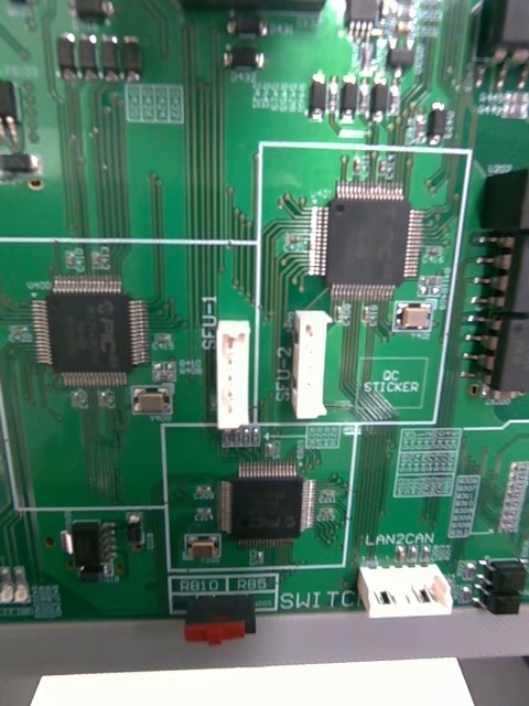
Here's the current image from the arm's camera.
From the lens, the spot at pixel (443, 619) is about 0.070 m away.
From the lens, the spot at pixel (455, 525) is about 0.065 m away.
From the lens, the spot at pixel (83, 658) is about 0.067 m away.
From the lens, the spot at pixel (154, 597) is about 0.065 m away.
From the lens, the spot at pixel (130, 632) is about 0.067 m away.
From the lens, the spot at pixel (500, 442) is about 0.062 m away.
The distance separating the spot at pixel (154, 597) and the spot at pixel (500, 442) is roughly 0.056 m.
